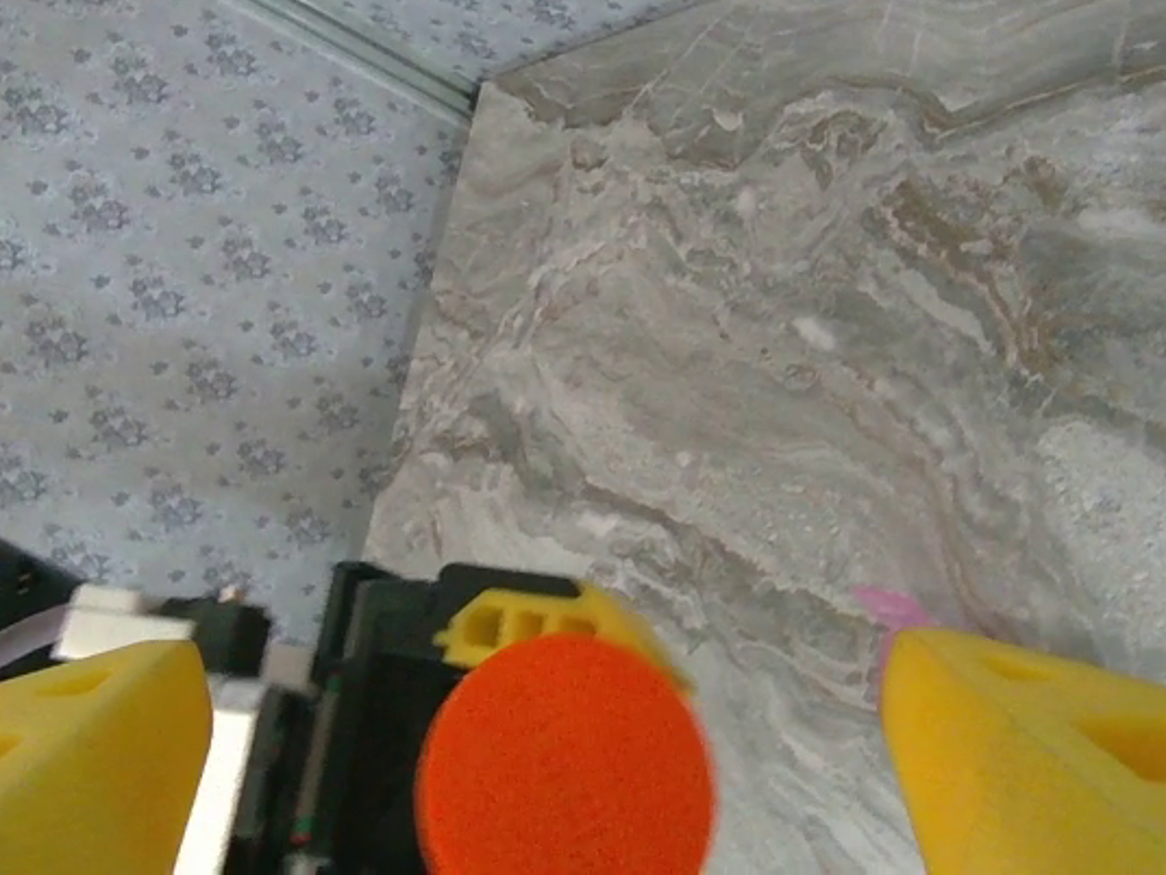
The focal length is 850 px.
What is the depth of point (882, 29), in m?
0.51
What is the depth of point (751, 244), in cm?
54.4
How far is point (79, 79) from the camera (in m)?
0.70
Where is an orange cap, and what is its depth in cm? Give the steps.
Position in the image: (564, 754)
Edge pixels: (423, 754), (705, 754)
Apparent size = 705 - 423 = 282 px
Physical size ≈ 4.8 cm
Depth = focal length · physical size / apparent size = 850 · 4.8 / 282 = 14.5 cm
